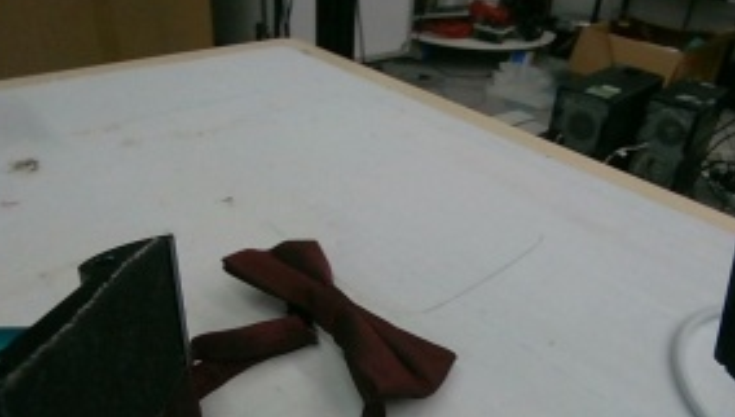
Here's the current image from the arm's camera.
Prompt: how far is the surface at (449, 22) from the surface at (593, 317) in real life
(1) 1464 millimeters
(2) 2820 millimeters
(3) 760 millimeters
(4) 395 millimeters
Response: (2)

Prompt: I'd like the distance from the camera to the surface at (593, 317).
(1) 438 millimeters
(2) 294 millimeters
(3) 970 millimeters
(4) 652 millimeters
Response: (2)

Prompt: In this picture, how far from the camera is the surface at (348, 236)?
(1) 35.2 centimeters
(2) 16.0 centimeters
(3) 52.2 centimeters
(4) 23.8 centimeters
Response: (1)

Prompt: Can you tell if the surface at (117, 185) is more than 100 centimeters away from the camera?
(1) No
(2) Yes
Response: (1)

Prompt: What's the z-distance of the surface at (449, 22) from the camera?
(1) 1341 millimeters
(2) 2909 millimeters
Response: (2)

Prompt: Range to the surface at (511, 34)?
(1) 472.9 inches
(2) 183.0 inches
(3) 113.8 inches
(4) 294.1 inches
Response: (3)

